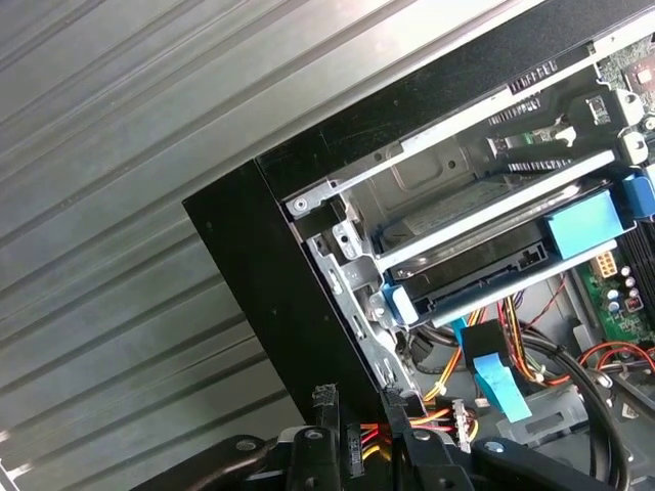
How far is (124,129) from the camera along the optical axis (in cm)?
34.0

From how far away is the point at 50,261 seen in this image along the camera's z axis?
1.210ft

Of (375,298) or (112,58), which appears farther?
(112,58)

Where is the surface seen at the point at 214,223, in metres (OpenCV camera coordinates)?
(-0.046, -0.011, 0.165)

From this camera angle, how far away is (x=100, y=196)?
1.159 ft

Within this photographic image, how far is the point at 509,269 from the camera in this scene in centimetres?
18.3

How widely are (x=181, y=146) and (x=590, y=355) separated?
1.252ft

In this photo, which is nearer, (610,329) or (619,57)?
(619,57)

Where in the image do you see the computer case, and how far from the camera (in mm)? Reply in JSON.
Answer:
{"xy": [272, 306], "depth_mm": 170}

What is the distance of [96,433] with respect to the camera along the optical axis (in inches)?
15.70

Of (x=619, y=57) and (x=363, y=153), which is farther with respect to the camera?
(x=619, y=57)

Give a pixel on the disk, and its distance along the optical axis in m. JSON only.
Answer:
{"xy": [481, 270], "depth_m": 0.181}

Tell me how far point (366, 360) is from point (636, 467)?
0.200 m

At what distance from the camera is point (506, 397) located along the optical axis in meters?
0.141

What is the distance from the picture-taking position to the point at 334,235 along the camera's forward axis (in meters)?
0.179

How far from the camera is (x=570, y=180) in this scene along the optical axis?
0.587 ft

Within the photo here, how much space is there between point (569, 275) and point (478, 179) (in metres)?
0.112

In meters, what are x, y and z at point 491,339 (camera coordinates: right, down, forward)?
(0.055, 0.030, 0.136)

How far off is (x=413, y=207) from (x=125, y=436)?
1.164 ft
